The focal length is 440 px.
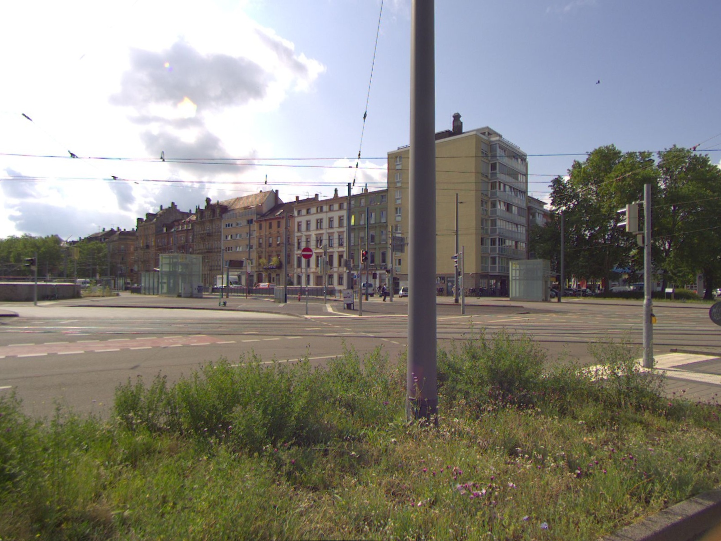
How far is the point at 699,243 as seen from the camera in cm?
5732

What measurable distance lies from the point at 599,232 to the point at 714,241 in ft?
55.3

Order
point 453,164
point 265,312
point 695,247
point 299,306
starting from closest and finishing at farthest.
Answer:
point 453,164 → point 265,312 → point 299,306 → point 695,247

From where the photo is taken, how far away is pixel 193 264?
4482 cm

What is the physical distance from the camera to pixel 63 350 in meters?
9.16

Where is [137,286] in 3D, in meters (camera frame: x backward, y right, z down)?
(-56.21, -28.92, 2.02)

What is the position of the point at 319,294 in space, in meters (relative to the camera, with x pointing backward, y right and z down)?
(-46.83, -4.36, 2.47)

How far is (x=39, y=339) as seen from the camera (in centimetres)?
1045

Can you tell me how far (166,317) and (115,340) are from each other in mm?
7041

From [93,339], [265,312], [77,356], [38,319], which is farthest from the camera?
[265,312]

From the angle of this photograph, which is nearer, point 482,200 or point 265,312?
point 265,312

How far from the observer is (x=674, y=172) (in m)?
61.1

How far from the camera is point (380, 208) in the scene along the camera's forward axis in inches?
2979

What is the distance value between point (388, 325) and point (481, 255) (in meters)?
55.6

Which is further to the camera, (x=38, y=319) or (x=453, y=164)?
(x=38, y=319)

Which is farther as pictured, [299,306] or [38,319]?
[299,306]

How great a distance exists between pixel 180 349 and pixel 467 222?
59355 millimetres

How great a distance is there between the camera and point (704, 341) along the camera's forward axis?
1244cm

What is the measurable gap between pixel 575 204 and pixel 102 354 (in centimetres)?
6553

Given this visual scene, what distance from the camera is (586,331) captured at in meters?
14.6

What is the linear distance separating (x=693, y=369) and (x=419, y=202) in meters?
63.2

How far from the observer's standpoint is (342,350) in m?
10.0

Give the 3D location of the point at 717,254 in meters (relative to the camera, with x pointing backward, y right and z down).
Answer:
(-61.71, 47.67, -2.02)
